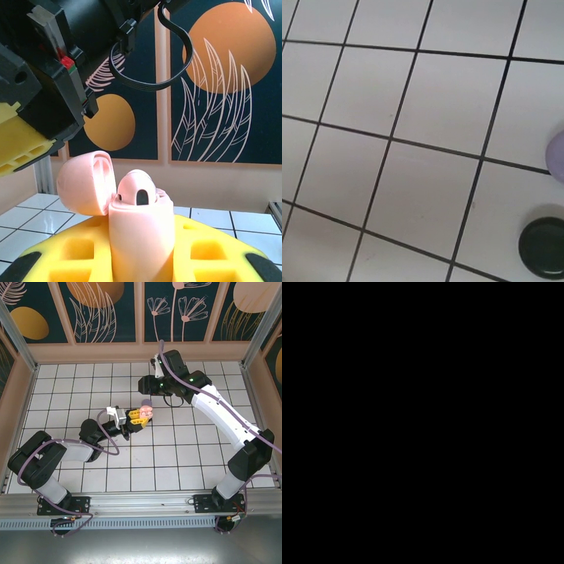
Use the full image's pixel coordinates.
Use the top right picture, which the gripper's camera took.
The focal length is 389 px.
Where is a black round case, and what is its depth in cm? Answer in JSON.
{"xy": [552, 249], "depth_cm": 30.2}
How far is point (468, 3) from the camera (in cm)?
40.3
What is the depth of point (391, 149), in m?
0.409
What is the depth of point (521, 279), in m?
0.324
